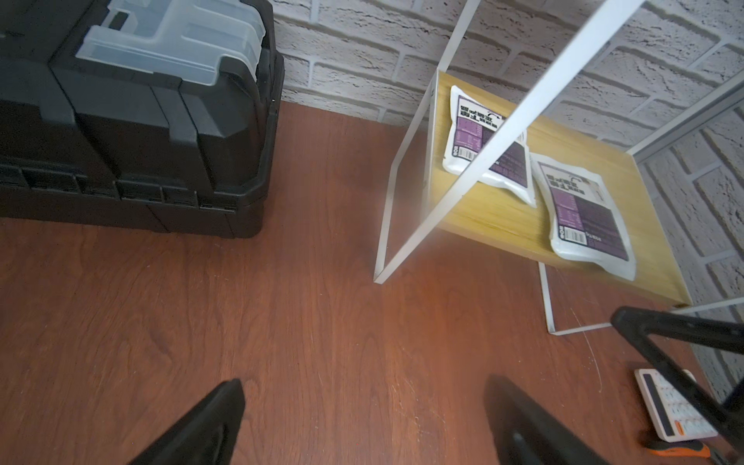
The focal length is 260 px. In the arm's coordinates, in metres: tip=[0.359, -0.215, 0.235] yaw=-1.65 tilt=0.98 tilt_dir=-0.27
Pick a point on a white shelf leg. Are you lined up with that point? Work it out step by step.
White shelf leg: at (598, 34)
Going straight down, the gripper lands at: (310, 386)
Error right in the image ~ 0.068 m
Error up in the image ~ 0.109 m
Image right, in the arm's axes = (cos(yaw), sin(yaw)) = (cos(-1.65), sin(-1.65)) = (-0.079, -0.997)
Image up, in the arm's axes = (-sin(yaw), cos(yaw)) = (0.997, -0.079)
Move = error right * image right + error up * image up = 0.068 * (-0.079, -0.997) + 0.109 * (0.997, -0.079) = (0.103, -0.076) m
Target = tip + move = (0.359, -0.215) + (0.103, -0.076) = (0.462, -0.291) m
Distance to move = sqrt(0.103**2 + (-0.076)**2) = 0.128 m
Lined up (within 0.02 m)? 0.128 >= 0.02, so no
